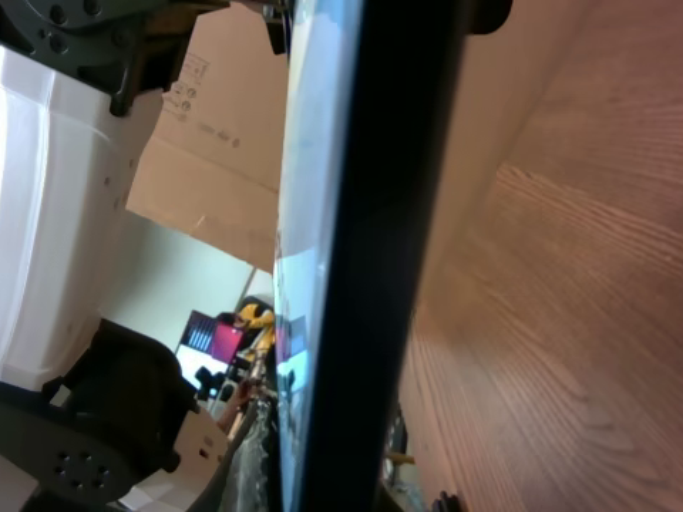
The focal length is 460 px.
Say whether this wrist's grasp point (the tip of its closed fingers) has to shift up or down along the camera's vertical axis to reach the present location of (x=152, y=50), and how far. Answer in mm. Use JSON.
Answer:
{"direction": "up", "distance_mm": 123}

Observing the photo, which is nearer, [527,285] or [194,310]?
[527,285]

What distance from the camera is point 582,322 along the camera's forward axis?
1.581 feet

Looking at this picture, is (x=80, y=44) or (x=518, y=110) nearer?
(x=80, y=44)

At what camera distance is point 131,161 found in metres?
0.223

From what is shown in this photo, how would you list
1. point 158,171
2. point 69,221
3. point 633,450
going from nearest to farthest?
point 69,221 → point 633,450 → point 158,171

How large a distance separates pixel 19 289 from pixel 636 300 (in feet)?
1.572

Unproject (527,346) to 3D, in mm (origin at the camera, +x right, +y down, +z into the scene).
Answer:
(213, 104, 545)

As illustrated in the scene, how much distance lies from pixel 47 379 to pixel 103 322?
0.061 metres

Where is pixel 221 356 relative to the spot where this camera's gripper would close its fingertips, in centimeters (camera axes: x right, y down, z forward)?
(-80.7, 64.2, 297.4)

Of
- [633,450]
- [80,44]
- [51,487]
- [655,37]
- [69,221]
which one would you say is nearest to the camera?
[80,44]

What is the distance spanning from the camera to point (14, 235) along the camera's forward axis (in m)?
0.210

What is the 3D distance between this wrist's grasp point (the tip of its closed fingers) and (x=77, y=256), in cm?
18.0

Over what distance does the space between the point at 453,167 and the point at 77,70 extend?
29.27 inches

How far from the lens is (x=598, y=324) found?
0.462 metres

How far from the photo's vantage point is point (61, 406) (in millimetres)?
253

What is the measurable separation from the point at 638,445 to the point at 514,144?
1.820ft

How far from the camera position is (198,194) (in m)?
0.801

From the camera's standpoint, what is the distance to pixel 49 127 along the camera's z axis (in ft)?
0.618

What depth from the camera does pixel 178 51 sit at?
0.220 metres

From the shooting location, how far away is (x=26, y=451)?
25.2cm

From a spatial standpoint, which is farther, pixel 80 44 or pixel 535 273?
pixel 535 273

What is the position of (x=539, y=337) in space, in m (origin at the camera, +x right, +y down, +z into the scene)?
(0.222, 0.092, 0.533)

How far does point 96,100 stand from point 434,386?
2.066ft

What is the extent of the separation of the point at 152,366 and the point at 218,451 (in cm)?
7.5

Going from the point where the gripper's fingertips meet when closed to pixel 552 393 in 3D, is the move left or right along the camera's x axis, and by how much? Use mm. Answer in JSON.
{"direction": "right", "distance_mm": 218}

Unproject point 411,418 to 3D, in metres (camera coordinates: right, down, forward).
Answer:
(0.109, 0.254, 0.727)
